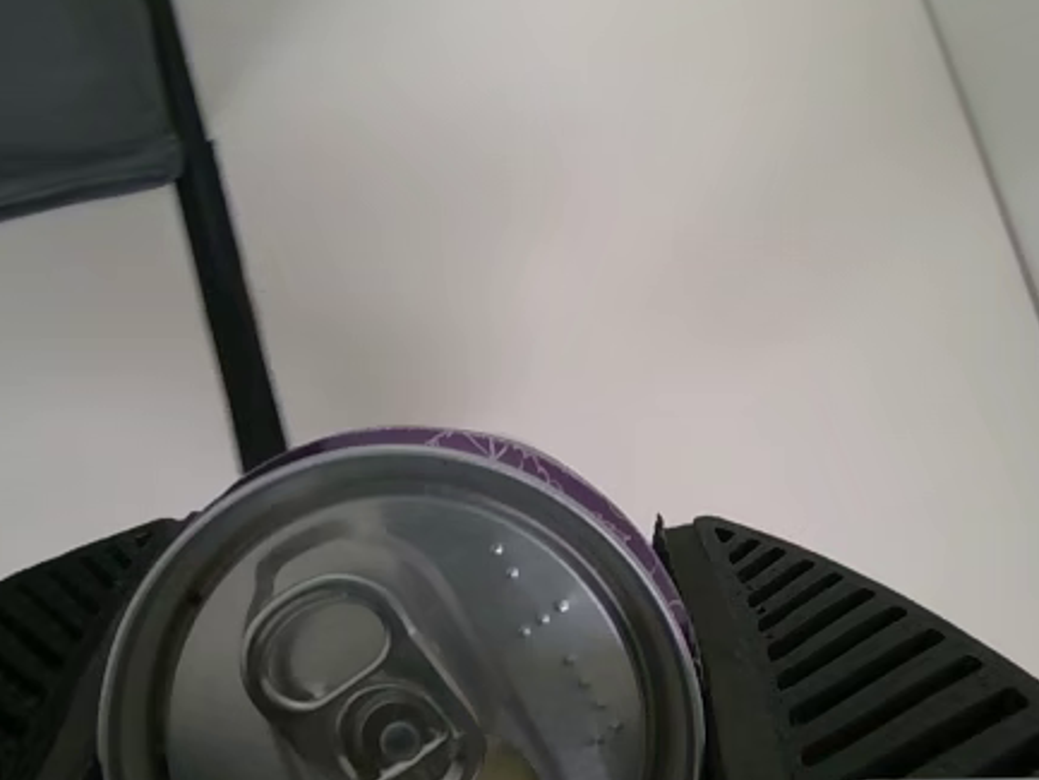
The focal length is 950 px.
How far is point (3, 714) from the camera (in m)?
0.08
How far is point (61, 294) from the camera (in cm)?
35.3
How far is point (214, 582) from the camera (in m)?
0.09
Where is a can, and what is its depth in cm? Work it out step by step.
Pixel: (401, 718)
Edges: (99, 735), (701, 735)
Size in pixels = 701 - 99 = 602 px
Actual size: about 5.3 cm
Distance = focal length * actual size / size in pixels = 950 * 5.3 / 602 = 8.4 cm
